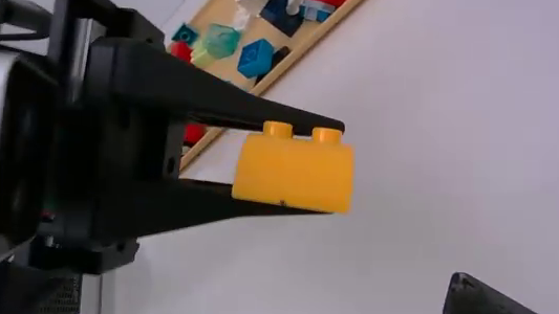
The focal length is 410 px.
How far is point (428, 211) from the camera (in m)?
0.256
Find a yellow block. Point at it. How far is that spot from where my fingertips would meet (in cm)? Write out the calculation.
Where the fingertips would meet: pixel (259, 298), depth ≈ 9.5 cm
Yellow block: pixel (286, 170), depth ≈ 12.4 cm
Forward = object depth - fingertip depth = 12.4 - 9.5 = 2.9 cm
Right of the fingertips ≈ 0.9 cm
Down from the fingertips ≈ -2.8 cm
Straight-line distance = √(forward² + right² + down²) = √(2.9² + 0.9² + (-2.8)²) = 4.1 cm
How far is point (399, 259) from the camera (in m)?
0.256
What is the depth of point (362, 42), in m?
0.368
